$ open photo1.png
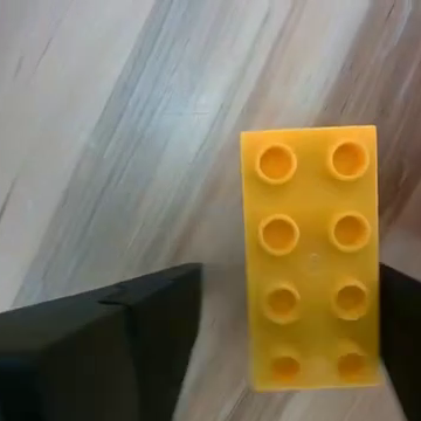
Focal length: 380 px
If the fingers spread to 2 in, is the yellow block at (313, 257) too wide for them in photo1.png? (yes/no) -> no
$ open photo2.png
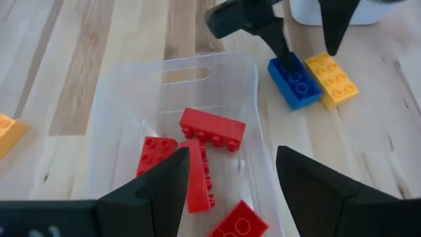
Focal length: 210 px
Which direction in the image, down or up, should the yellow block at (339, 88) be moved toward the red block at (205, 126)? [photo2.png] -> down
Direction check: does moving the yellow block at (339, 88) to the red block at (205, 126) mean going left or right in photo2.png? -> left
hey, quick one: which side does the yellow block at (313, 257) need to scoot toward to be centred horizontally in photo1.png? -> left
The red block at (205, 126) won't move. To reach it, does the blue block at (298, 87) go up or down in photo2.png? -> down
